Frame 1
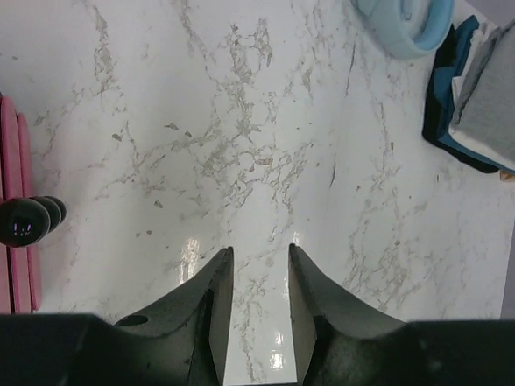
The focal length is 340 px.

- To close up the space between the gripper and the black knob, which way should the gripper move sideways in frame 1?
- Left
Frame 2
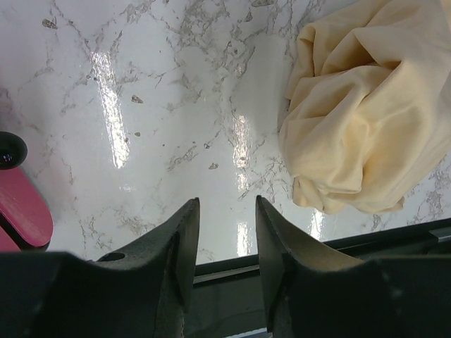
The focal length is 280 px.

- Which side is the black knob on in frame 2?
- Left
